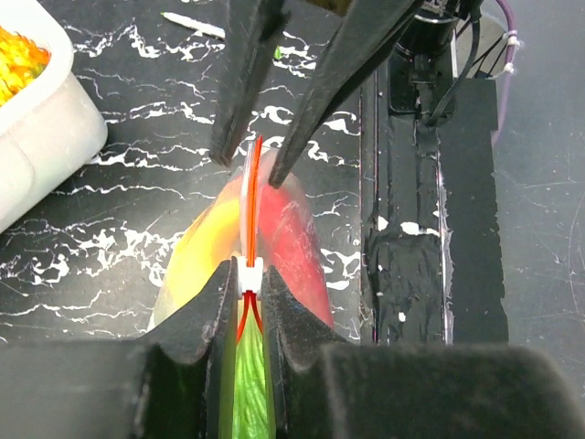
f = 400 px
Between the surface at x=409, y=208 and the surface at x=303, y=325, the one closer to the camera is the surface at x=303, y=325.
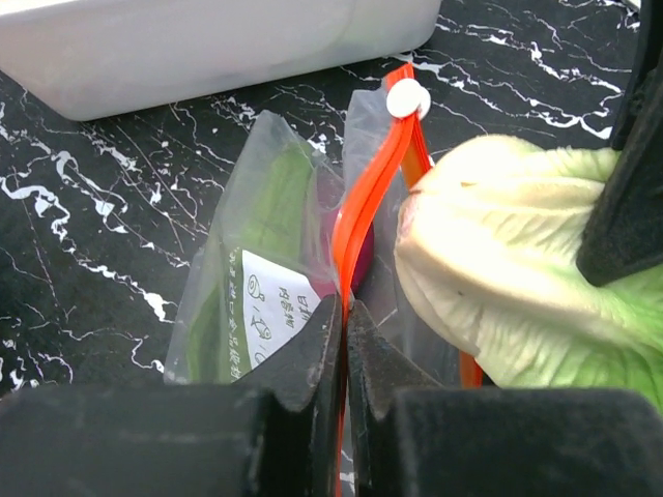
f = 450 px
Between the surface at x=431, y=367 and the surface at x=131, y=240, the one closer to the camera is the surface at x=431, y=367.
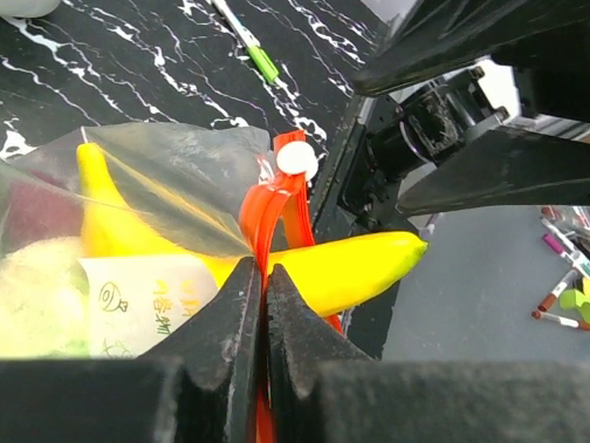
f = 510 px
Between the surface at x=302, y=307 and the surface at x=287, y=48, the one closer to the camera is the surface at x=302, y=307.
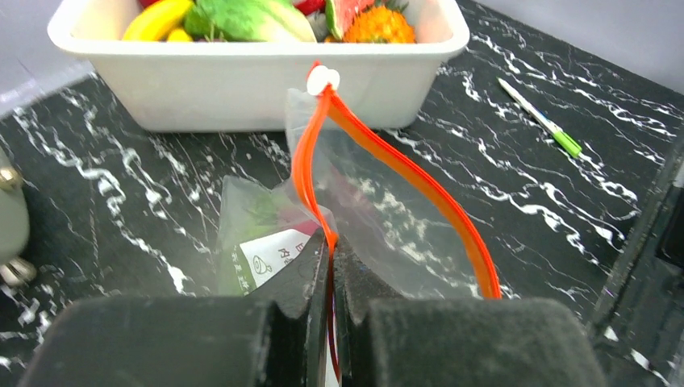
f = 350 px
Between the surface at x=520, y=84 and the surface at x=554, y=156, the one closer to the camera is the surface at x=554, y=156.
